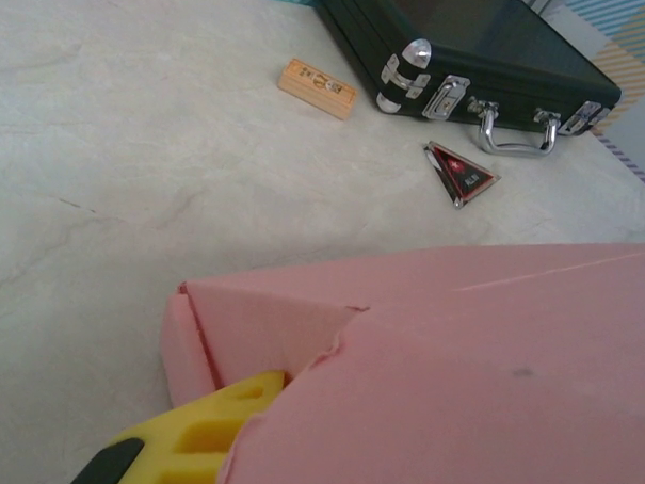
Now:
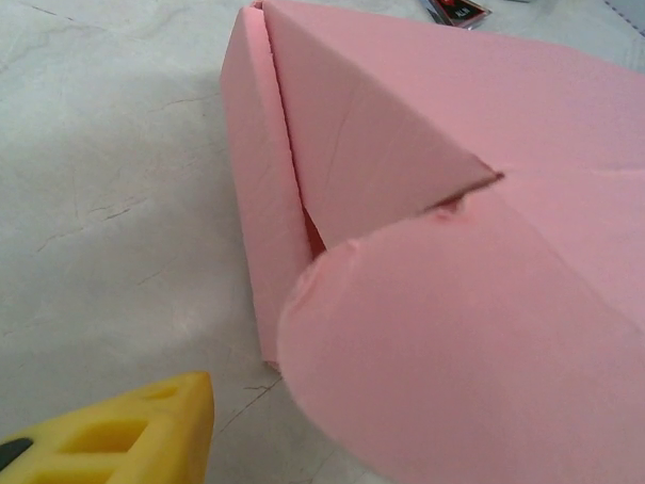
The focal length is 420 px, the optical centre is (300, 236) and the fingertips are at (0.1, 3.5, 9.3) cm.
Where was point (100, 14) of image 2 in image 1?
[122, 203]
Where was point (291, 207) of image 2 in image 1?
out of view
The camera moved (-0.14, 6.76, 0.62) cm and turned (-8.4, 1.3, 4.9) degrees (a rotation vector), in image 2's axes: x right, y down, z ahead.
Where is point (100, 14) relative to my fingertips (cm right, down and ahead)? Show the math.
In image 1: (122, 203)
Lens distortion: small
Corrected for the turn = (122, 203) rotated by (8.4, -1.3, -4.9) degrees = (102, 156)
Disparity in y = 156 − 14 = 142 px
Pixels from centre = 156 − 236 = -80 px
Depth = (focal length × move down − pixels from centre × move ahead) ÷ disparity = (420 × 6.76 − (-80) × 0.62) ÷ 142 = (2839.2 − (-49.6)) ÷ 142 = 2888.8 ÷ 142 = 20.3 cm
Right of the camera ≈ -9.9 cm
Down from the camera ≈ -10.9 cm
From the fingertips = (right, down, depth) − fingertips = (-9.9, -10.9, 20.3) − (0.1, 3.5, 9.3) = (-10.0, -14.4, 11.0) cm
Is that point where the fingertips would close? no
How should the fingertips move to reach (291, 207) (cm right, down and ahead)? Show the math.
In image 1: out of view, so can't triangulate
Depth ≈ 11.5 cm
Right of the camera = (x − centre x) × depth ÷ focal length = (291 − 300) × 11.5 ÷ 420 = -0.2 cm
Down from the camera = (y − centre y) × depth ÷ focal length = (207 − 236) × 11.5 ÷ 420 = -0.8 cm
From the fingertips = (right, down, depth) − fingertips = (-0.2, -0.8, 11.5) − (0.1, 3.5, 9.3) = (-0.3, -4.3, 2.2) cm
Is that point where the fingertips would close? no
